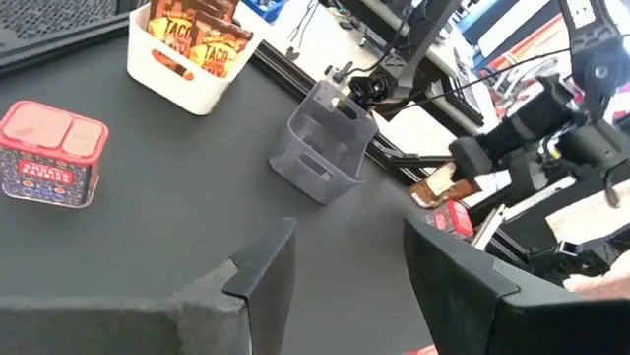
Camera distance of the surface at <327, 297>? 0.419 m
Camera distance of the surface at <352, 133>? 0.614 m
Camera distance of the surface at <215, 279>? 0.065 m
Camera distance of the surface at <346, 48>? 3.078 m
